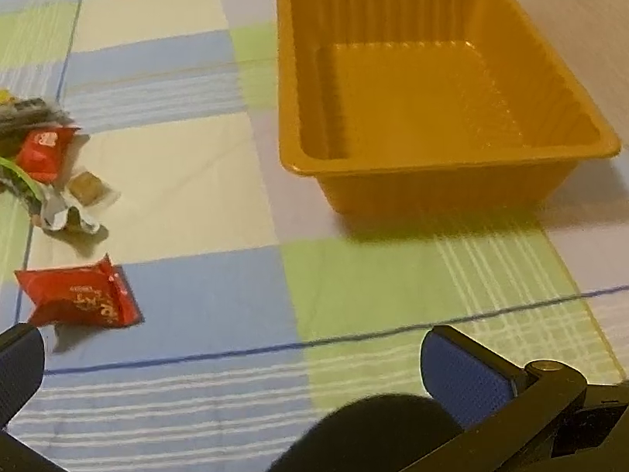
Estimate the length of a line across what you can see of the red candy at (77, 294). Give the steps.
True size ≈ 3.5 cm
Opposite edges: (73, 267), (83, 325)
Apparent size = √((83 − 73)² + (325 − 267)²) = 59 px
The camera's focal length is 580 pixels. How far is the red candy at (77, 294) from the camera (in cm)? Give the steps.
Depth = focal length × true size ÷ apparent size = 580 × 3.5 ÷ 59 = 34.4 cm
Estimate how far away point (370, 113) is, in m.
0.460
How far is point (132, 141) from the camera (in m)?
0.472
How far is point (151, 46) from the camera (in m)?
0.581
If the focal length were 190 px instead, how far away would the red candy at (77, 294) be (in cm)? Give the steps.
Depth = focal length × true size ÷ apparent size = 190 × 3.5 ÷ 59 = 11.3 cm
